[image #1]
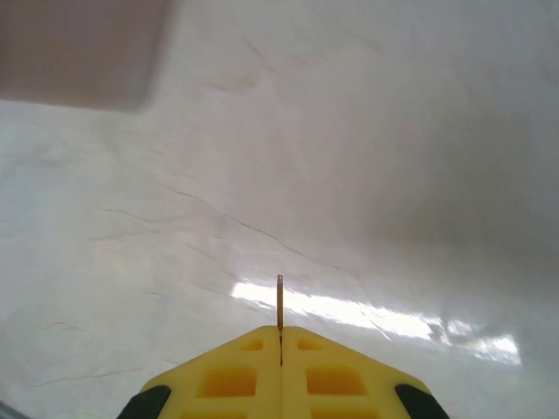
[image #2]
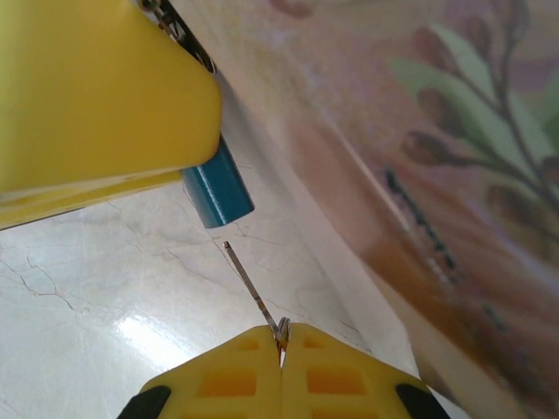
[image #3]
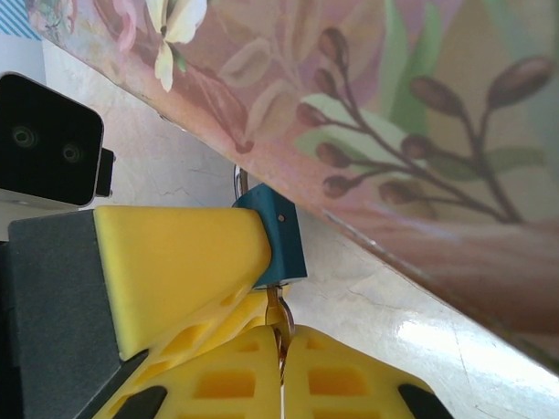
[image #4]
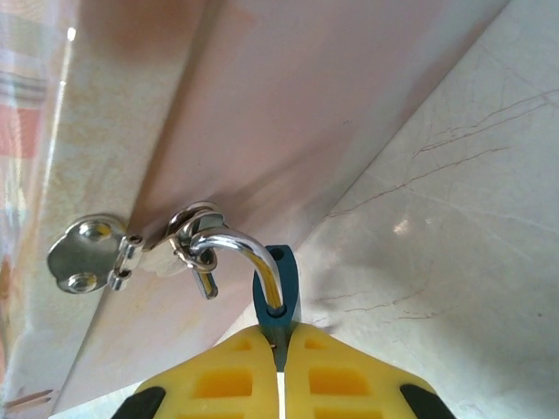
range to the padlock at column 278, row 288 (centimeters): 8.4
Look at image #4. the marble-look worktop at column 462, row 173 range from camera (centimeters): 9.1
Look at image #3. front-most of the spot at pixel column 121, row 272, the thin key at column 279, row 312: spot at pixel column 121, row 272
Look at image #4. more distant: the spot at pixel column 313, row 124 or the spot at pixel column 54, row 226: spot at pixel column 313, row 124
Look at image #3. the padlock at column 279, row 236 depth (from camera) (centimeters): 9.0
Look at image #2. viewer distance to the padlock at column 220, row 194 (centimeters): 7.1
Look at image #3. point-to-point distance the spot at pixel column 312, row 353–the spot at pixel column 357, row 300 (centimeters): 7.7
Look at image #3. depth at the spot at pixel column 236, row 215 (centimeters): 8.8
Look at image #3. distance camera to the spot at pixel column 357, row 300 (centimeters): 14.8
